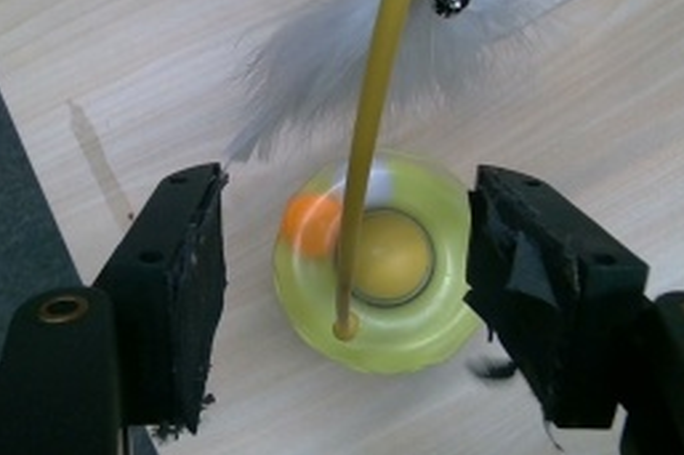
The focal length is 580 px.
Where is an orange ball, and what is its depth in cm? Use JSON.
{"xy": [312, 216], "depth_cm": 22.5}
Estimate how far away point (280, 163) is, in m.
0.281
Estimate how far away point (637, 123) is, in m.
0.276
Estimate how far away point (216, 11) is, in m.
0.294
